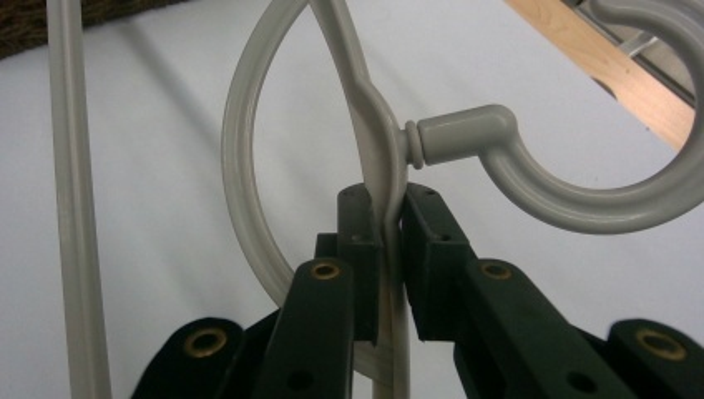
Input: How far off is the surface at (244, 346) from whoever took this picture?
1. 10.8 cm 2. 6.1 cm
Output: 2
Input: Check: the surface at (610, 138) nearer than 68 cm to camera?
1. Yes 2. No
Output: 1
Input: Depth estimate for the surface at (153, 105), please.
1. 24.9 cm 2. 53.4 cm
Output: 1
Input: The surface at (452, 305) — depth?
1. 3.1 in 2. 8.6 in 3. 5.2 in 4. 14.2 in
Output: 1
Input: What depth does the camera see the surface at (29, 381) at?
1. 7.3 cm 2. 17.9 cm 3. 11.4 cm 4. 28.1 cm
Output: 2
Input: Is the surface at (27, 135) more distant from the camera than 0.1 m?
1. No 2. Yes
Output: 2
